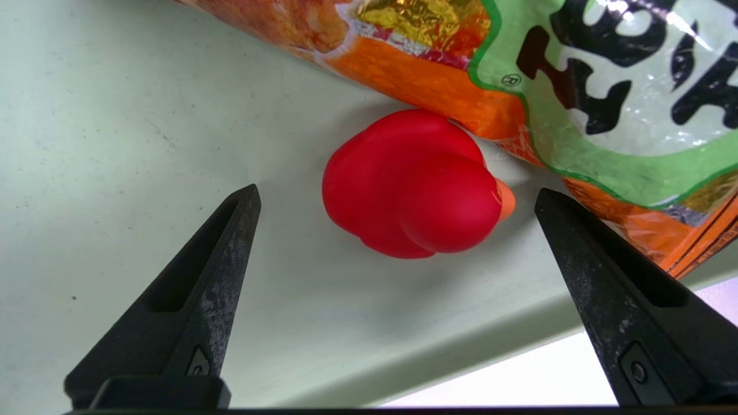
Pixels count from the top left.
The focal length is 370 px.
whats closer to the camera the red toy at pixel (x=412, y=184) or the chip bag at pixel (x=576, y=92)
The chip bag.
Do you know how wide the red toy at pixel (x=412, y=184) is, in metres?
Roughly 0.04 m.
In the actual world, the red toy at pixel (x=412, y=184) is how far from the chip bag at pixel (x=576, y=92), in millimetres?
Roughly 41 mm.
